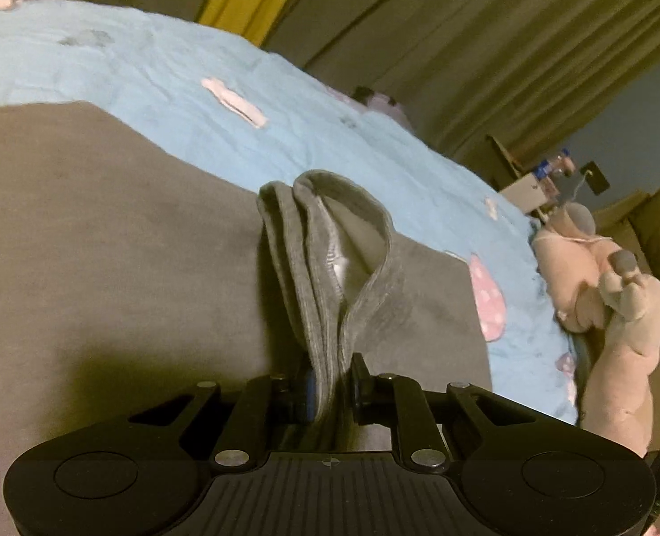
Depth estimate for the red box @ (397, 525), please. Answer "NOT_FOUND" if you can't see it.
NOT_FOUND
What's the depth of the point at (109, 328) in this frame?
The range from the camera to the point at (109, 328) is 13.9cm.
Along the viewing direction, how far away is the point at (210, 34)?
The range from the camera to the point at (210, 34) is 35.8cm.
